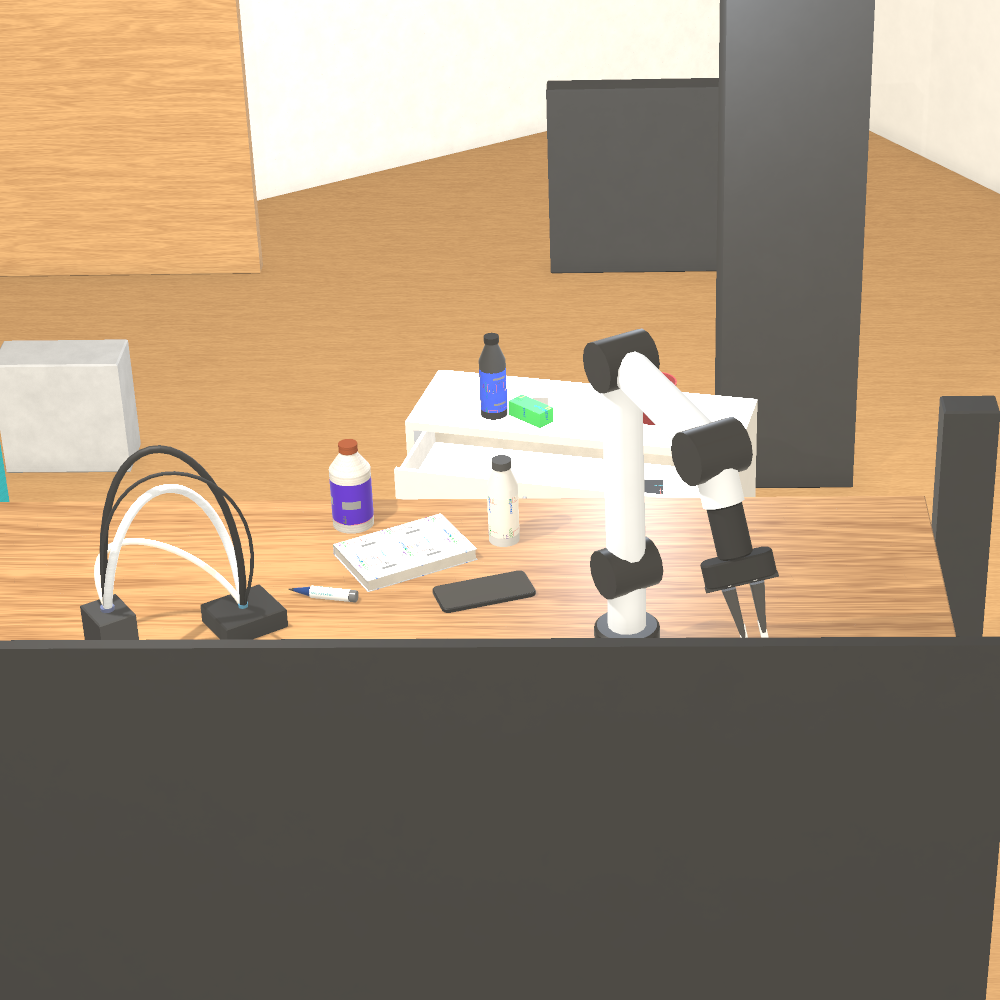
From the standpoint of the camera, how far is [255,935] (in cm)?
323.3

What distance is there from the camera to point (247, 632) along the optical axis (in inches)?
136.50

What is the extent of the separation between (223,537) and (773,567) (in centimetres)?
86.0

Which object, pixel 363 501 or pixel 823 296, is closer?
pixel 363 501

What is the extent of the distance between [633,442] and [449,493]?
1.361 meters

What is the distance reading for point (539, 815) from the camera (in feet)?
10.204

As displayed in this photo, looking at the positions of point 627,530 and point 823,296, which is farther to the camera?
point 823,296

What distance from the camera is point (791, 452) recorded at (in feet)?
17.332

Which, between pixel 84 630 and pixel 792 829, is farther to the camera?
pixel 84 630

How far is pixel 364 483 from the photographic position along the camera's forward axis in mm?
3703

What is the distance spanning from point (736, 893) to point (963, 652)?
471 mm

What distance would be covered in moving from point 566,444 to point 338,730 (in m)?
1.669

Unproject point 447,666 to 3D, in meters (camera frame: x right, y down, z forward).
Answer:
(-0.066, 0.210, 3.000)

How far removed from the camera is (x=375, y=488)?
539.4 cm

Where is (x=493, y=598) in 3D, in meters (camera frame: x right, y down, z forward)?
(-0.010, 0.147, 3.540)

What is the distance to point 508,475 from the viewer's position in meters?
3.636

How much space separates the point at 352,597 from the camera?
3548mm
